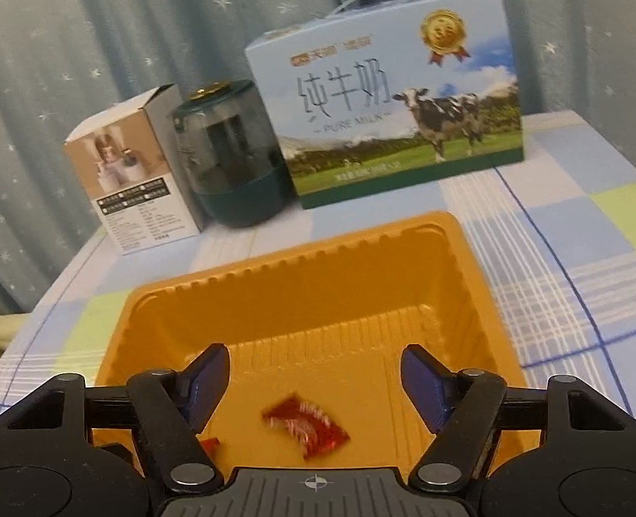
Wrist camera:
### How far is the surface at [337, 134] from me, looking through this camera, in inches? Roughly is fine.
about 17 in

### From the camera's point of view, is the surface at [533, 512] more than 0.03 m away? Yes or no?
yes

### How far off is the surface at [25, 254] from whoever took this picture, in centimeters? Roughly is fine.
about 93 cm

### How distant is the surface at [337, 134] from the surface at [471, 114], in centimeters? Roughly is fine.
about 15 cm

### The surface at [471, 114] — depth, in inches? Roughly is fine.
about 16 in

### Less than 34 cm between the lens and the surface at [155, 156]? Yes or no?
no

